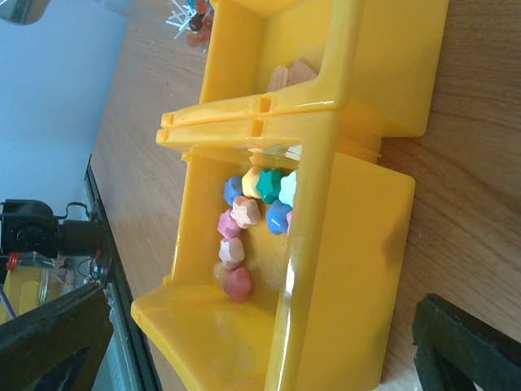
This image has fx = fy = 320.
**how much do we shift the wrist sideways to center the fingers on the small shiny metal scoop**
0.241 m to the left, more or less.

**how far is the small shiny metal scoop in front of gripper along the direction its pointing**
0.268 m more.

**Along the hand's up/down axis, how far is the small shiny metal scoop from the gripper's pointing line?**
0.094 m up.

